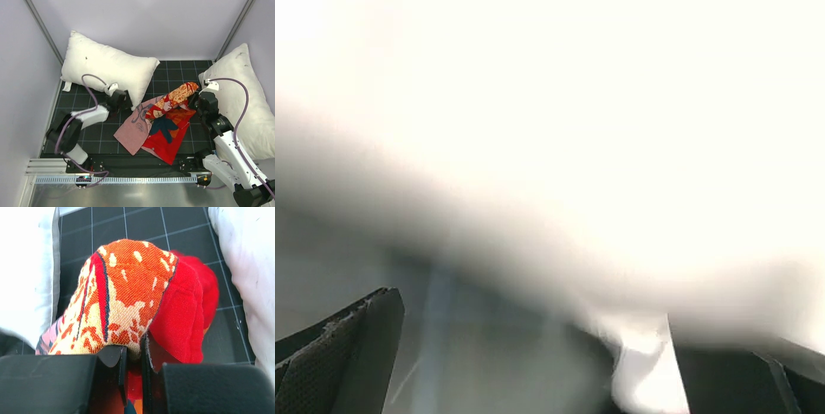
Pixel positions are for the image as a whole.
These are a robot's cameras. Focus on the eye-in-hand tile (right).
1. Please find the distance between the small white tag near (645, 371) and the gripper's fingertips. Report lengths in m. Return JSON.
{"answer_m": 0.073}
